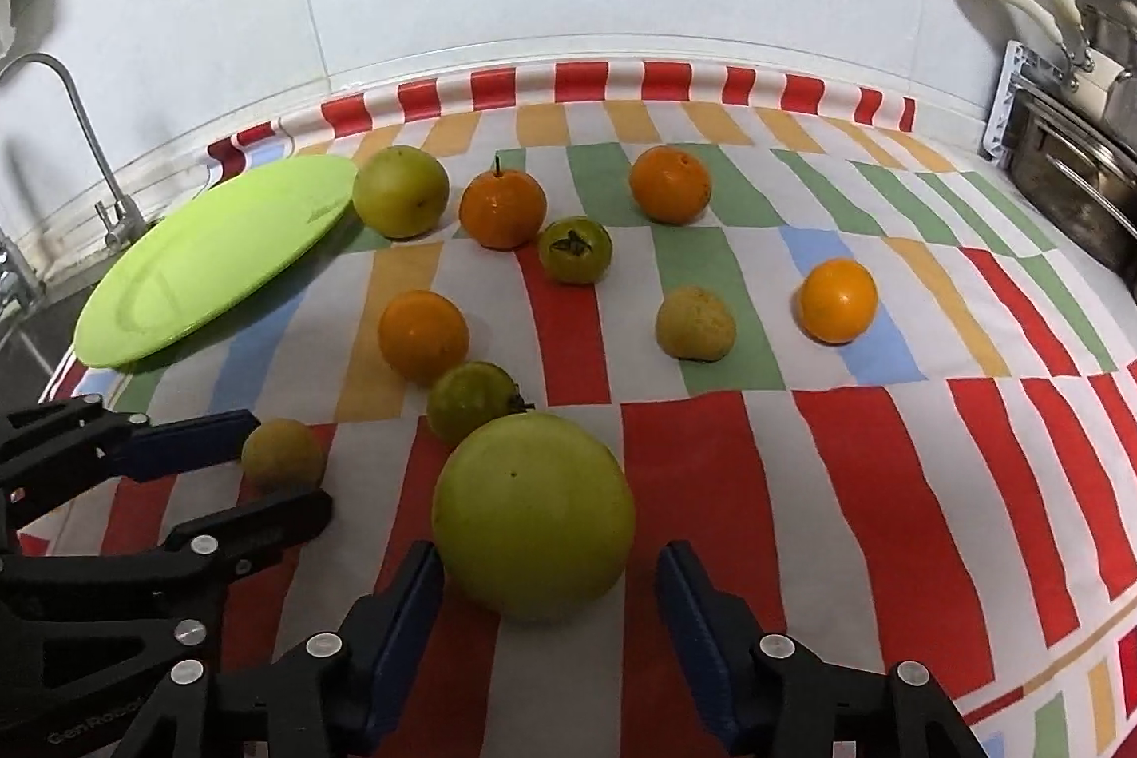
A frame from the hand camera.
1. What's the large green fruit near <531, 508>'s width (centimetres)? Leave out the unit.
4.4
2. distance the big green fruit near <402, 187> and the green plate near <243, 230>
Answer in centimetres. Leave out the unit.
15.0
3. farther from camera: the large green fruit near <531, 508> or the green plate?
green plate
4. Please report the distance between the lens and the big green fruit near <402, 187>. Answer in centimetres. Leave out the unit.
20.8
